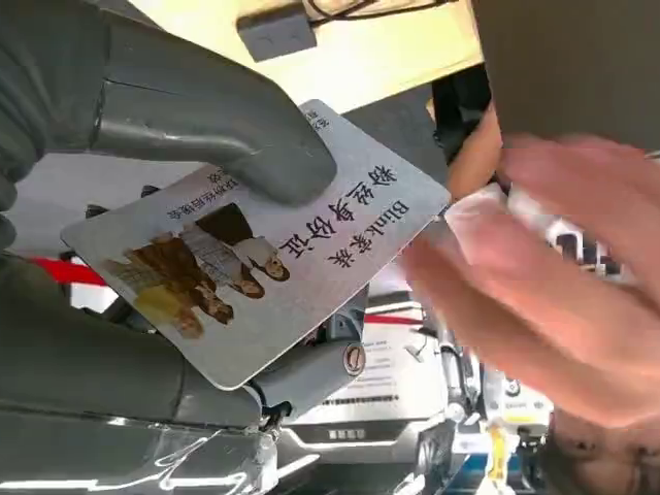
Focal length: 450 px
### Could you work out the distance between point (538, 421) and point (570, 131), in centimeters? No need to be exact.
194 centimeters

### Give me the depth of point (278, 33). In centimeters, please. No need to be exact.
45 centimeters

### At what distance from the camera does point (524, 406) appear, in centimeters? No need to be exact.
187 centimeters

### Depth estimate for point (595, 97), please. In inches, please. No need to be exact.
9 inches

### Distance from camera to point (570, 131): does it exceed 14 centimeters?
Yes

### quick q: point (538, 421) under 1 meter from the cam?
No

